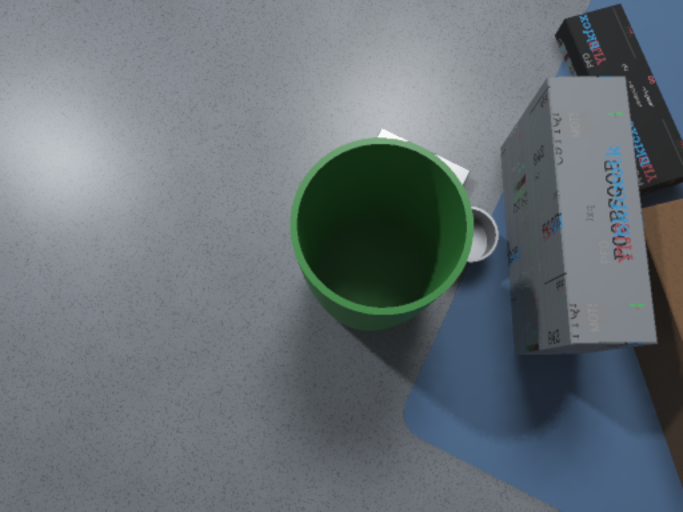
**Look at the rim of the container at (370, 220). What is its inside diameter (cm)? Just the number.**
8

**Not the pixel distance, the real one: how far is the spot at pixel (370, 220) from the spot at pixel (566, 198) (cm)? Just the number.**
13

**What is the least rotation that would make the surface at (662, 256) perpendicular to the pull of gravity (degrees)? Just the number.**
1

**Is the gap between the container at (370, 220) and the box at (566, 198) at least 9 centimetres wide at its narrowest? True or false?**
false

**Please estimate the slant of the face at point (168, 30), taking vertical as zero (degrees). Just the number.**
90

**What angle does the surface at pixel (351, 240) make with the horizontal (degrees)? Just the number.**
0

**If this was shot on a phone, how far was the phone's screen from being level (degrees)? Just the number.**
12

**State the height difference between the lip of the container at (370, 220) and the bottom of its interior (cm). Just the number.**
12

